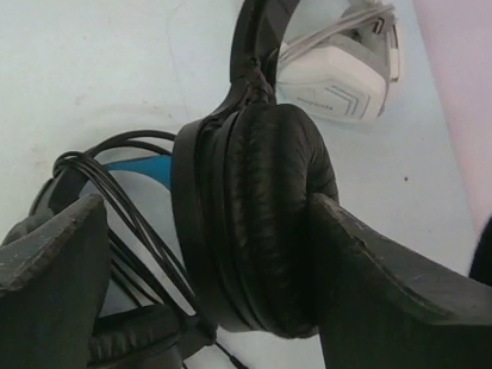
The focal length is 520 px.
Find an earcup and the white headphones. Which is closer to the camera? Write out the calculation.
Earcup: pixel (280, 170), depth: about 13.5 cm
White headphones: pixel (340, 63), depth: about 48.7 cm
Compare the depths: 13.5 < 48.7
Answer: earcup
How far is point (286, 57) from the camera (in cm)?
49.8
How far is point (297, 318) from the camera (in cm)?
13.3
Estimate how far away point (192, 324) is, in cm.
38.9
